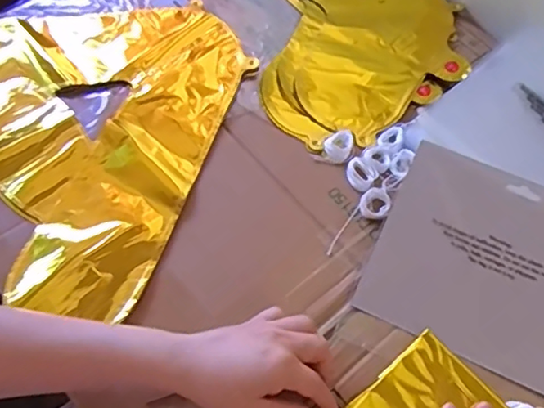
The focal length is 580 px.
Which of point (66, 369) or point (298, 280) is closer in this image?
point (66, 369)

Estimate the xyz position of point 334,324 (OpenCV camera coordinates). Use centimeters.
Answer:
(5.2, 9.9, 48.1)

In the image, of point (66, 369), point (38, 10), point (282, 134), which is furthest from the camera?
point (38, 10)

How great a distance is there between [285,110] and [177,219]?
165mm

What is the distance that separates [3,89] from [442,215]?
0.439m

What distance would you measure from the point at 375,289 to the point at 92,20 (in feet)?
1.401

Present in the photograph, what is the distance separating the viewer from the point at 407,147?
21.89 inches

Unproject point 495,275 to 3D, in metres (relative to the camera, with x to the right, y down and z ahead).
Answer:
(0.187, 0.060, 0.495)

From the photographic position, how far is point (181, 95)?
1.897 feet

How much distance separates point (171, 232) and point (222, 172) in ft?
0.257

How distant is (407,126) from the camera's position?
1.872ft

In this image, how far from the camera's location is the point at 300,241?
51.6 cm

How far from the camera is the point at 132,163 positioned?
1.760 feet

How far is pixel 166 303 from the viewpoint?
47.0 centimetres

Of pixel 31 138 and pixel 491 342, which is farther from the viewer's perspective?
pixel 31 138

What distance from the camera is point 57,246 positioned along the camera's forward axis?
1.597 feet

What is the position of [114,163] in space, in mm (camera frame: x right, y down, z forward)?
(-147, -37, 536)

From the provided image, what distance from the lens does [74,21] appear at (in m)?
0.636

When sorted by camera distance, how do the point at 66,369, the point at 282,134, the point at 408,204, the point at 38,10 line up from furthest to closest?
the point at 38,10 > the point at 282,134 > the point at 408,204 > the point at 66,369

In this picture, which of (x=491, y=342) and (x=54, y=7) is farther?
(x=54, y=7)

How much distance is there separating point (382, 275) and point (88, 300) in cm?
24.6

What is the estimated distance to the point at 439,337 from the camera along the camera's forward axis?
1.584ft

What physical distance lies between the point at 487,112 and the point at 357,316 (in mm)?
250
